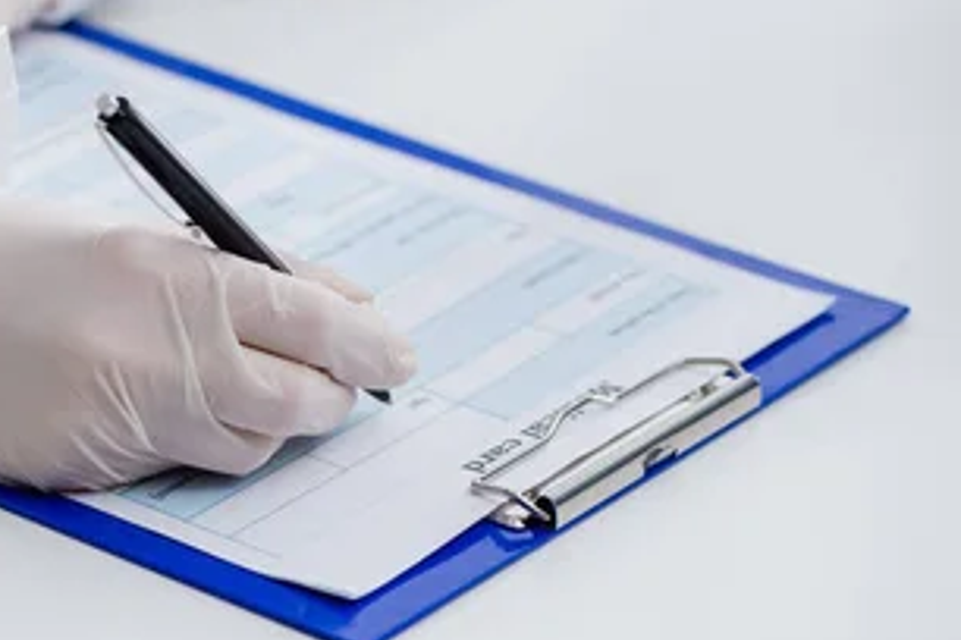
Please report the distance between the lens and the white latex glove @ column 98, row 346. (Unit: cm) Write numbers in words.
one hundred twenty-one centimetres
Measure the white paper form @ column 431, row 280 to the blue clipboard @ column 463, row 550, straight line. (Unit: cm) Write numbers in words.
sixteen centimetres
